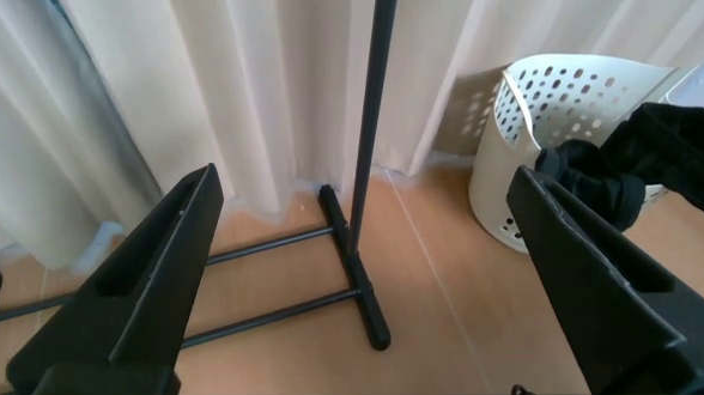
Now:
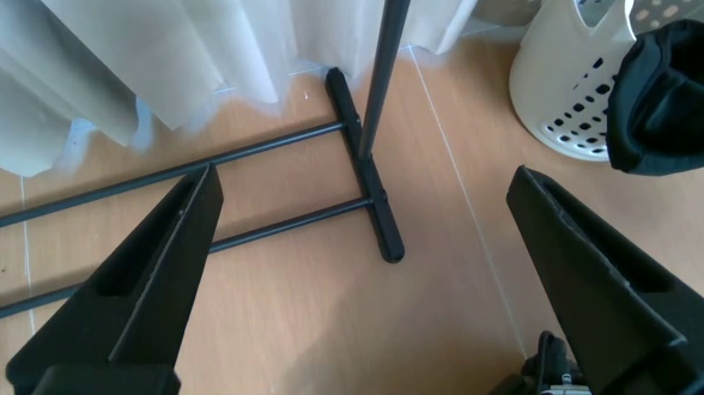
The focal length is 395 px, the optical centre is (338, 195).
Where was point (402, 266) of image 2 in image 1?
[390, 353]
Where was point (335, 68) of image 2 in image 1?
[327, 185]
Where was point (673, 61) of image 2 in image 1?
[570, 163]
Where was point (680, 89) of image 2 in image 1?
[579, 182]
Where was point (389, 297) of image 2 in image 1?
[378, 382]
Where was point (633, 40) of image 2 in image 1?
[539, 149]
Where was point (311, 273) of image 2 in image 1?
[304, 359]
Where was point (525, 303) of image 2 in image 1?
[507, 387]
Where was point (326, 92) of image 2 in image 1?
[319, 205]
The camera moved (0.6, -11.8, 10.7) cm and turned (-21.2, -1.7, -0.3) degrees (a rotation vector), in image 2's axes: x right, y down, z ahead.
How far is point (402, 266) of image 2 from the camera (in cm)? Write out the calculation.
Match in image 1: (390, 353)
Lens distortion: small
Corrected for the turn = (390, 353) rotated by (21.2, 1.7, 0.3) degrees = (398, 200)
Shift in y = 200 - 266 = -66 px
Pixels from centre = 200 - 195 = 5 px
Depth = (focal length * move down - pixels from centre * move ahead) / shift = (395 * (-11.8) - 5 * 10.7) / (-66) = (-4661 - 53.5) / (-66) = -4714.5 / (-66) = 71.4 cm
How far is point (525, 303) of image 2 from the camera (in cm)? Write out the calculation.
Match in image 1: (507, 387)
Lens distortion: small
Corrected for the turn = (507, 387) rotated by (21.2, 1.7, 0.3) degrees = (503, 230)
Shift in y = 230 - 303 = -73 px
Pixels from centre = 230 - 195 = 35 px
Depth = (focal length * move down - pixels from centre * move ahead) / shift = (395 * (-11.8) - 35 * 10.7) / (-73) = (-4661 - 374.5) / (-73) = -5035.5 / (-73) = 69.0 cm
